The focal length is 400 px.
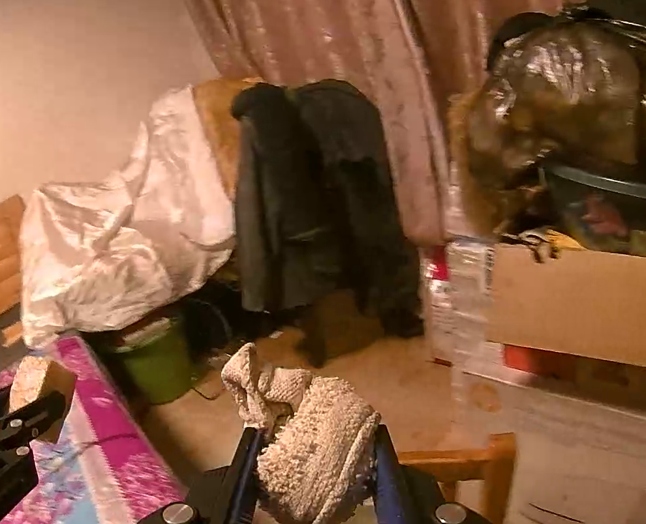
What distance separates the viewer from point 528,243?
49.6 centimetres

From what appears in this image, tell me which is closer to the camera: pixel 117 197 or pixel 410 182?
pixel 410 182

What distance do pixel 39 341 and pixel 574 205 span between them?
1384 mm

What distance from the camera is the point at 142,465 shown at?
1.470 feet

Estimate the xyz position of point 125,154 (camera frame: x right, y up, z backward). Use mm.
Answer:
(-1065, 635, -1968)

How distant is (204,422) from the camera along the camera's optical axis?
4.253 ft

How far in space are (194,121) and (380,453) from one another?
5.766ft

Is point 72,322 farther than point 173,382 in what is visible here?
No

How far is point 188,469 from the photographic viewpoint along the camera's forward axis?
1.081 metres

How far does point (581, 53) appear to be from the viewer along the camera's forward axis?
12.73 inches

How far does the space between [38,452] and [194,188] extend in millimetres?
1220

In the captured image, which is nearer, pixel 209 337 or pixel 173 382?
pixel 173 382

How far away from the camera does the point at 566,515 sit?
0.536 meters

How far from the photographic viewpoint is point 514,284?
0.487 meters

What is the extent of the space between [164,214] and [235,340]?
2.011 feet

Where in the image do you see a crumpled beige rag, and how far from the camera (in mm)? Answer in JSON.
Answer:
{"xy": [312, 465], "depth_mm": 100}

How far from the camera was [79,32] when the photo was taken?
1.694 m

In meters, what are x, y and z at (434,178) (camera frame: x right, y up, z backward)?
(0.324, 0.251, -1.132)
